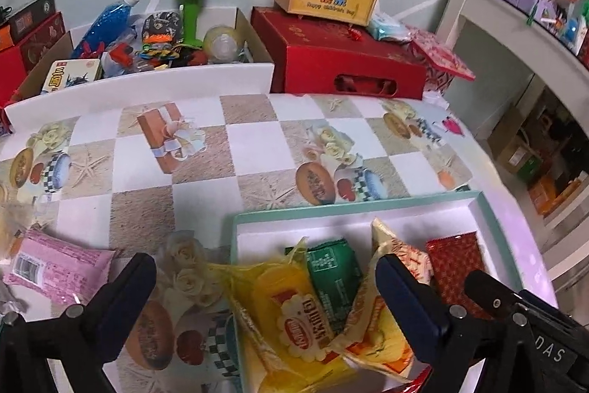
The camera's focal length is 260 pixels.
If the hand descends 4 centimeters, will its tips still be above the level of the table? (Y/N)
Y
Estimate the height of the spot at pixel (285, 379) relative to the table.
about 4.1 centimeters
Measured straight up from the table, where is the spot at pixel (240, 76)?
about 1.6 centimeters
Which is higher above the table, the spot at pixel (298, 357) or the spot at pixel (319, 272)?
the spot at pixel (298, 357)
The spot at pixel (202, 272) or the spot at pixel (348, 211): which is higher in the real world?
the spot at pixel (348, 211)
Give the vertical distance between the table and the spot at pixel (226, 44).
about 2.3 centimeters
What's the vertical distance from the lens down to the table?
about 19.9 centimeters
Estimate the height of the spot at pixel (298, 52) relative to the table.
about 2.3 centimeters
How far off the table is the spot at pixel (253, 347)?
about 3.7 centimeters
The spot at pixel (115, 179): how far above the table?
about 0.0 centimeters
